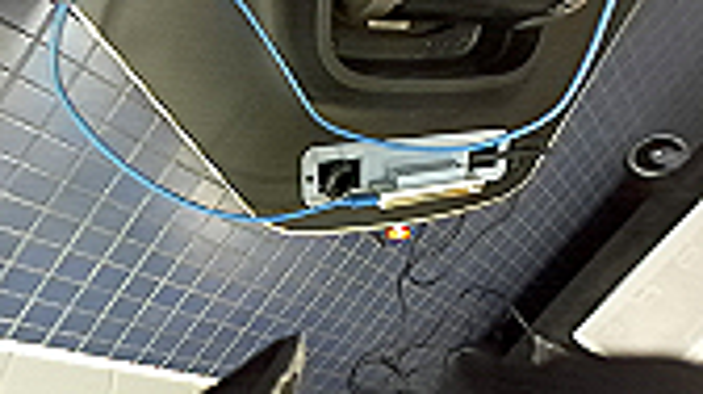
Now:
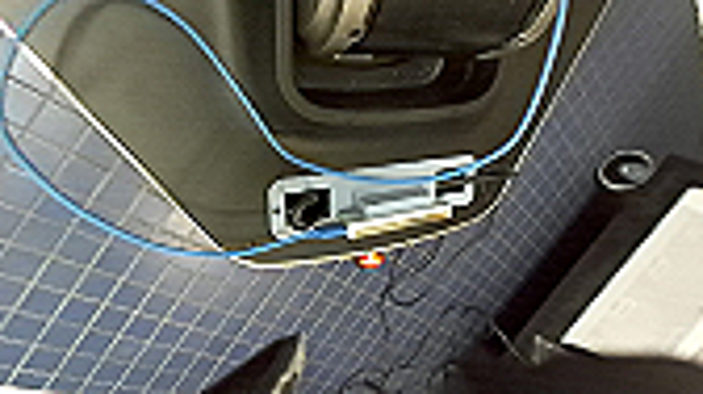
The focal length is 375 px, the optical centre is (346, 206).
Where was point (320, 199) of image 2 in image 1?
[352, 168]
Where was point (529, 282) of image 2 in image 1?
[549, 268]
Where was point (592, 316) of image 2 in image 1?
[613, 303]
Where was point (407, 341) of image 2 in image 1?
[424, 321]
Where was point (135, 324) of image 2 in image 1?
[162, 293]
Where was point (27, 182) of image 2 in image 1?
[62, 150]
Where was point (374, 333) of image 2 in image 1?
[391, 312]
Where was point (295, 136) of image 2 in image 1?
[331, 103]
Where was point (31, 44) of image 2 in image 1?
[81, 5]
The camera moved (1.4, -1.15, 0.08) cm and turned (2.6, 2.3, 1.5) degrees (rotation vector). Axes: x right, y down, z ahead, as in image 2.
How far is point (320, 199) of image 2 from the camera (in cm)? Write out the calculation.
In image 1: (352, 168)
Lens distortion: small
With the camera's turn undone = (352, 168) rotated by (-2.6, -2.3, -1.5) degrees = (336, 185)
Parallax in x = 336 - 320 = 16 px
Pixels from centre = 336 - 346 = -10 px
Depth = (focal length × move right - pixels from centre × move ahead) / parallax = (375 × 1.4 - (-10) × 0.08) / 16 = (525 - (-0.8)) / 16 = 525.8 / 16 = 32.9 cm
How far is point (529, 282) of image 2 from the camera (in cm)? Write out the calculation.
In image 1: (549, 268)
Lens distortion: small
With the camera's turn undone = (549, 268) rotated by (-2.6, -2.3, -1.5) degrees = (533, 279)
Parallax in x = 533 - 529 = 4 px, too small to triangulate
Depth by eye ≈ 122.2 cm
